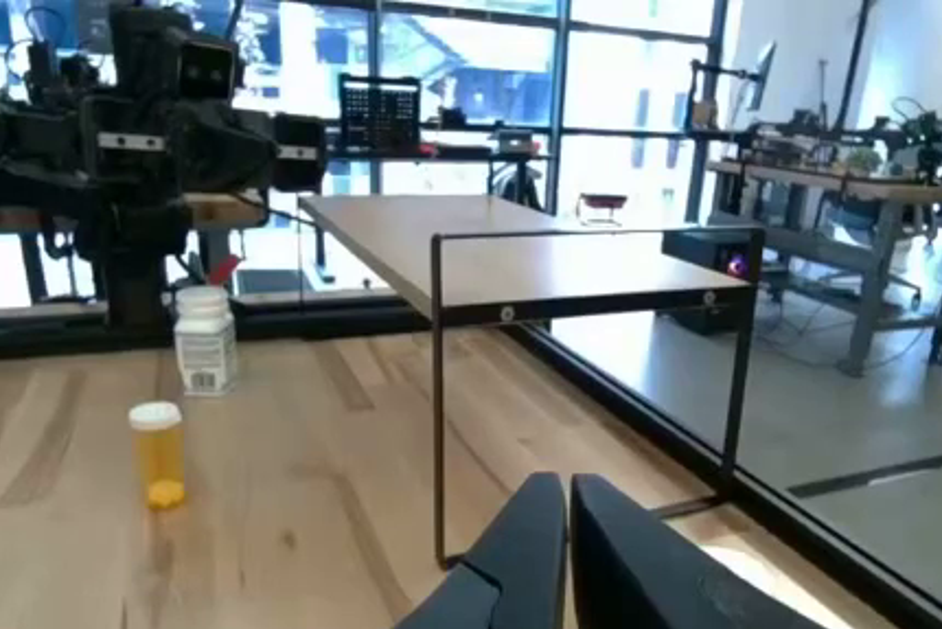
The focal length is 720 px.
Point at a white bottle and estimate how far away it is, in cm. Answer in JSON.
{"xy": [207, 362], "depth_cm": 57.5}
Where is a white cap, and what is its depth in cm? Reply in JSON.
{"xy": [154, 415], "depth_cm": 41.0}
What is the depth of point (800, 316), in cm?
402.4
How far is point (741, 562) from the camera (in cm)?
41.1
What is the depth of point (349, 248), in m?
0.49
